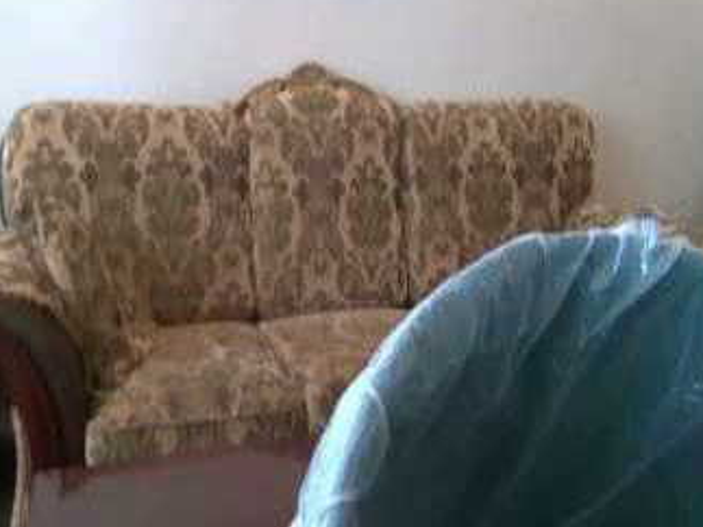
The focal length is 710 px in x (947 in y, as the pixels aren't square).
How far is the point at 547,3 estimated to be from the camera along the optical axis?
2.959 m

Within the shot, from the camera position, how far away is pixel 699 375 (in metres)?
0.260

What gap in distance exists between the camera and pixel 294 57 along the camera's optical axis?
2632 millimetres

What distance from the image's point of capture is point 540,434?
25.8 centimetres

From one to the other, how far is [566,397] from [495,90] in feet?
9.067

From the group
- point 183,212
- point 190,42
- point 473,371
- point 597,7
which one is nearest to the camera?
point 473,371

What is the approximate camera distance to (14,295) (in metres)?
1.559

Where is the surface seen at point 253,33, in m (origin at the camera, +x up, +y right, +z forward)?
(0.607, -0.355, 2.568)

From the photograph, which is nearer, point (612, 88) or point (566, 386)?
point (566, 386)

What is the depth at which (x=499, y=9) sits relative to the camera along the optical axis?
9.487 feet

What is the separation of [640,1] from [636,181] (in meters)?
0.549

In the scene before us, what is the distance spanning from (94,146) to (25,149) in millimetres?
202

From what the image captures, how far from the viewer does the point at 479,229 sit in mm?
2510

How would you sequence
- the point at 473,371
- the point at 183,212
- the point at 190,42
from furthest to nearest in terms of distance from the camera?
the point at 190,42 > the point at 183,212 > the point at 473,371

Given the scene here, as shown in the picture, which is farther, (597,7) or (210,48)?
(597,7)

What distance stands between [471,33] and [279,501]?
6.689 feet

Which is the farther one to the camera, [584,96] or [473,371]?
[584,96]

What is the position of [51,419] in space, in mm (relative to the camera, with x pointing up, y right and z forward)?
(-272, -707, 1589)

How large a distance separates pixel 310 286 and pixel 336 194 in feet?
0.808

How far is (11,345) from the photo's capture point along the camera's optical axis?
5.044ft

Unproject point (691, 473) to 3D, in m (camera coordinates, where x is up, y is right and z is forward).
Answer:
(-0.057, 0.120, 0.260)

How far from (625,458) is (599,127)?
3016 mm

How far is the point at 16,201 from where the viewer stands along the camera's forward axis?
205.5 cm
